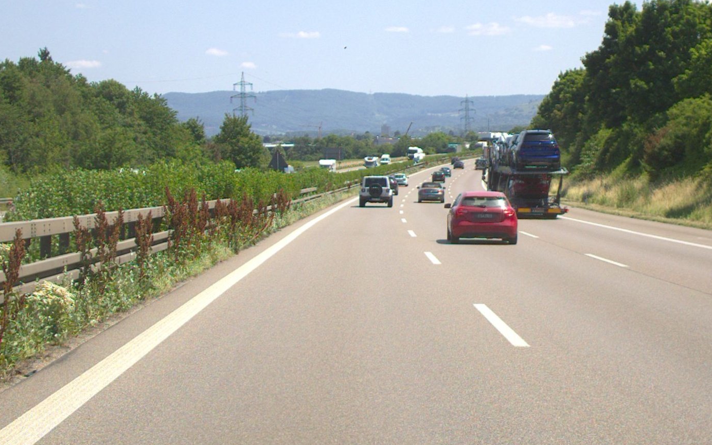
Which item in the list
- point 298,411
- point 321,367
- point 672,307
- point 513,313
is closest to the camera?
point 298,411

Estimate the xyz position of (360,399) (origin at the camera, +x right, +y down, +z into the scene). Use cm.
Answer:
(4, 129, 1287)

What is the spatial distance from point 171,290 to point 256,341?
6784 millimetres

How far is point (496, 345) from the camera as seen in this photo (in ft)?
56.9

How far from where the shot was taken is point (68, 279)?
62.9 ft

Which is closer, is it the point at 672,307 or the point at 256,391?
the point at 256,391

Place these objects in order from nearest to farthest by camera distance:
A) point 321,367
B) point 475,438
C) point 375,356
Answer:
point 475,438, point 321,367, point 375,356

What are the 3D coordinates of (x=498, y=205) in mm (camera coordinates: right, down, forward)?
(3674, -429, 45275)

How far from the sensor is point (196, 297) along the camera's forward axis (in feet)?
79.3

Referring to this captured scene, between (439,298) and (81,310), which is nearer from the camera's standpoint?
(81,310)

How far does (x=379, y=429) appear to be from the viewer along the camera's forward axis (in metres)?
11.3

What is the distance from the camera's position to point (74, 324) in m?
17.0

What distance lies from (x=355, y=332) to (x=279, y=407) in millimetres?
6298

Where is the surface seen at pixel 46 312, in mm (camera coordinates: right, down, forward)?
(-2865, 827, 16314)

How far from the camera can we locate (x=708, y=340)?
18.3m

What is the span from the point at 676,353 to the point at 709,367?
4.27ft

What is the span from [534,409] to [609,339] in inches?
232

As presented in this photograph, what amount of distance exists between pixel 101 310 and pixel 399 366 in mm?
4943

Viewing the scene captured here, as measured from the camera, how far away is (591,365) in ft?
51.3

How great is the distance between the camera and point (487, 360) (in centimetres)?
1590

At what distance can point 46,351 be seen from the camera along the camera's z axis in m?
15.4

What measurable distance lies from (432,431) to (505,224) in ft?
112

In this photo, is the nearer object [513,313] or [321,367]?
[321,367]
